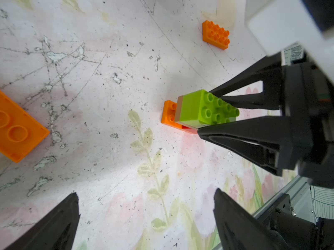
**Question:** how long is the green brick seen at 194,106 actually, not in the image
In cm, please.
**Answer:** 5.8

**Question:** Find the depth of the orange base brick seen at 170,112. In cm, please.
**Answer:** 19.7

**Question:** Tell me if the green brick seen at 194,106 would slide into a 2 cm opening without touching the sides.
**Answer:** no

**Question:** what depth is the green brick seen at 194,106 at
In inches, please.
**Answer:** 5.9

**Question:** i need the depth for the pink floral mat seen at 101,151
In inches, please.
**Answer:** 6.2

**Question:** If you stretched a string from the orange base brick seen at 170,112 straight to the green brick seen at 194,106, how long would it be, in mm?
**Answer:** 50

